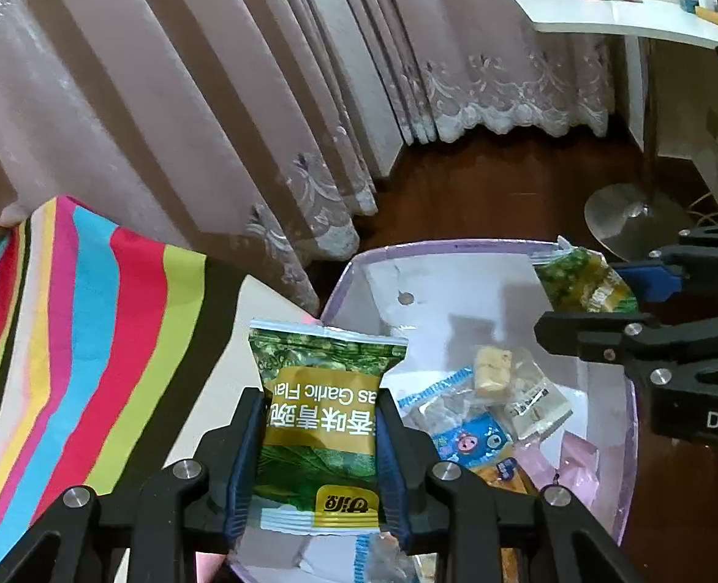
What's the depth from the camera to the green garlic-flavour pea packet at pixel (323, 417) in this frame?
About 11 cm
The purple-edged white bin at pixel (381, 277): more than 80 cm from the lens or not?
No
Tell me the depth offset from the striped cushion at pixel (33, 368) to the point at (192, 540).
About -30 cm
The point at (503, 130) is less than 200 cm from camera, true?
Yes
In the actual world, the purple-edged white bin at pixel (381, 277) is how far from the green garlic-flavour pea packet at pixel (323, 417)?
About 29 cm
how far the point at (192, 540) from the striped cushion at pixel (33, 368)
About 49 cm
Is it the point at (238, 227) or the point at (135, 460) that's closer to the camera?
The point at (135, 460)
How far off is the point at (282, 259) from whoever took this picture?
About 94 cm
